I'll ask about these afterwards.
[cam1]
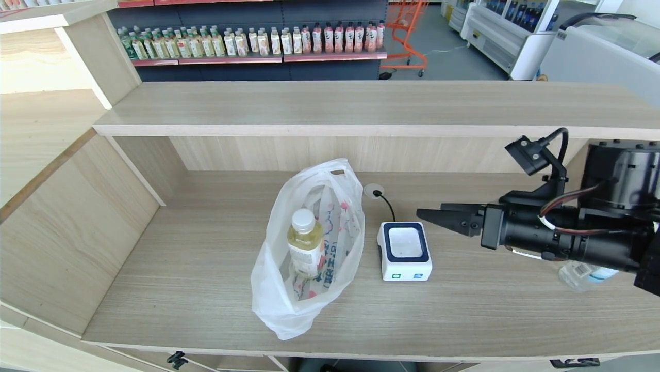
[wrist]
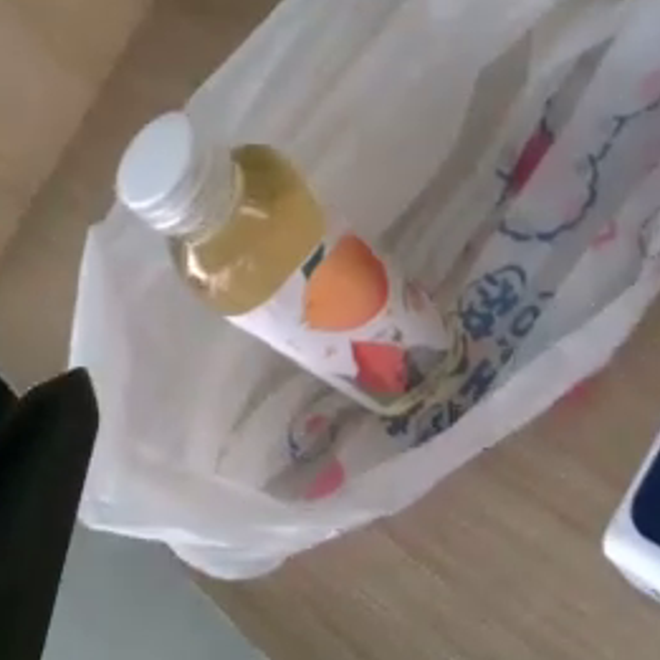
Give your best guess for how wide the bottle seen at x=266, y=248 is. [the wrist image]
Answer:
55mm
